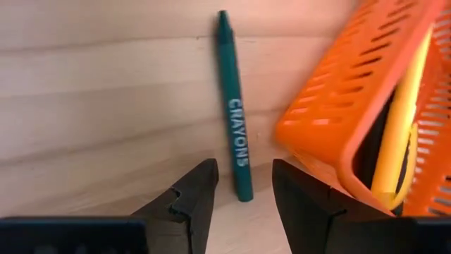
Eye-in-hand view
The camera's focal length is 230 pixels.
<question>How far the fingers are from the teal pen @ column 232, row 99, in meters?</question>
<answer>0.033 m</answer>
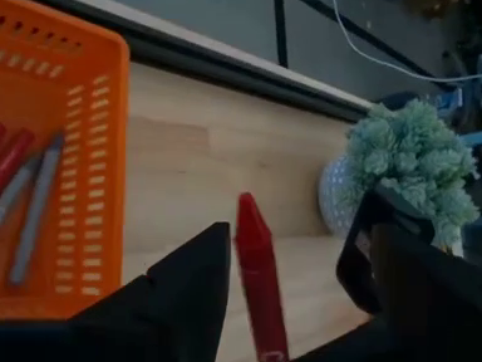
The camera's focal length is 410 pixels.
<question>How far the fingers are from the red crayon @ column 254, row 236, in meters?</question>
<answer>0.038 m</answer>
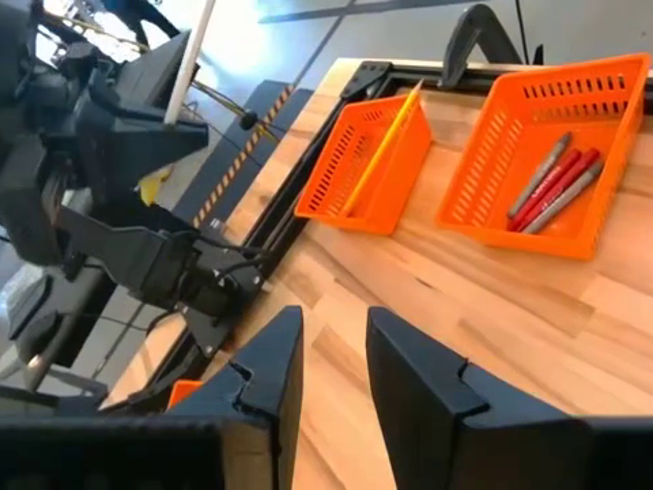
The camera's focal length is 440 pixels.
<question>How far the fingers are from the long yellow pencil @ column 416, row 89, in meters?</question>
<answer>0.395 m</answer>
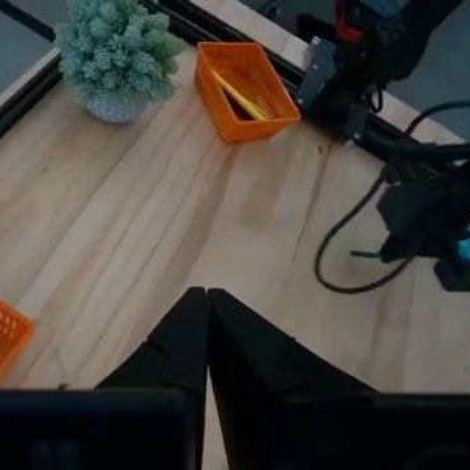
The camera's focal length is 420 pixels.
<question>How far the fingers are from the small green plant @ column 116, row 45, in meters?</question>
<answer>0.426 m</answer>
